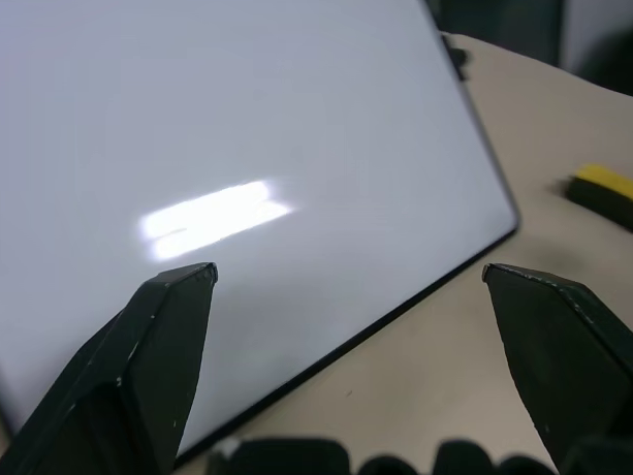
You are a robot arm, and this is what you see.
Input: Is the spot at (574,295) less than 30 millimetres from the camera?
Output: No.
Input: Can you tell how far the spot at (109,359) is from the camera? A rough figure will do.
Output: About 60 millimetres.
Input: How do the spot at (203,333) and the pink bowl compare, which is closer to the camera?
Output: I can't find the pink bowl in this picture.
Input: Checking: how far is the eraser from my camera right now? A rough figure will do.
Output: About 300 millimetres.
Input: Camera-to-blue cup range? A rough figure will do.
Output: I can't tell, because I don't see any blue cup.
